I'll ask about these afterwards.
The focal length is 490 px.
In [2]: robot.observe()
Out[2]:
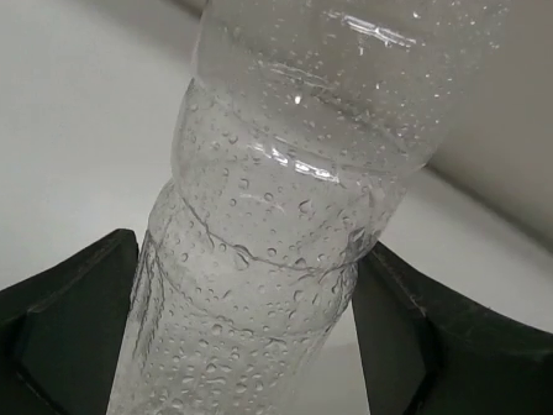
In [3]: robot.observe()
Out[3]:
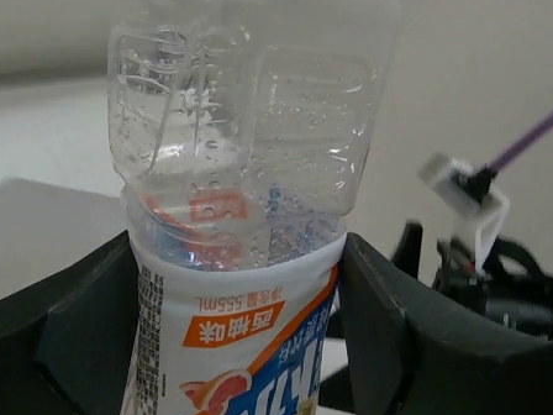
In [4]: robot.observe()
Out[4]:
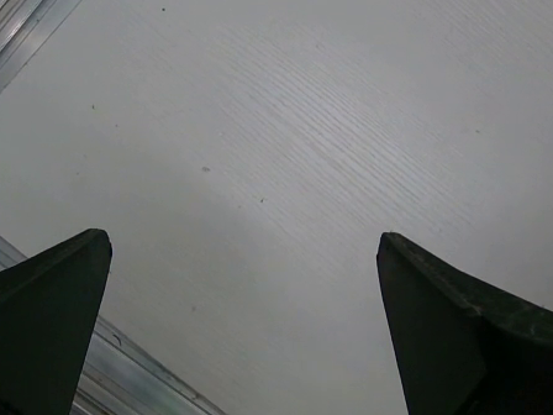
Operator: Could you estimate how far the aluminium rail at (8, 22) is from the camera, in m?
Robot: 0.363 m.
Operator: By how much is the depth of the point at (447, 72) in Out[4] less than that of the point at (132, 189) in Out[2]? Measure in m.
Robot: 0.127 m.
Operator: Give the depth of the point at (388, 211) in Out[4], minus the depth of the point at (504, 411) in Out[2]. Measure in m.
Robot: 0.321 m.
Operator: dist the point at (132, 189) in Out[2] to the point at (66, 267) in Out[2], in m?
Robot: 0.417 m.
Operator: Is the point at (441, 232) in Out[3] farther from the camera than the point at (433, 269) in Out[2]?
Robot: Yes.
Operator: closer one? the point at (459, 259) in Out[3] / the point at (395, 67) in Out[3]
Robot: The point at (459, 259) in Out[3].
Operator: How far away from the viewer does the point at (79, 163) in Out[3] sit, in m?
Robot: 0.656 m.
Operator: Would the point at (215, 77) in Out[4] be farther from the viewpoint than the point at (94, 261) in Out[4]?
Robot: Yes.
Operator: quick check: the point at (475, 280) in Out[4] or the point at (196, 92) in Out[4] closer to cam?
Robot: The point at (475, 280) in Out[4].
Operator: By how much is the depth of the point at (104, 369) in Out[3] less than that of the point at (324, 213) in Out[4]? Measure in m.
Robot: 0.264 m.
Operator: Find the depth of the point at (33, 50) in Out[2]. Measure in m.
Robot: 0.506 m.
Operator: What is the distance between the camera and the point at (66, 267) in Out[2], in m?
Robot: 0.109 m.
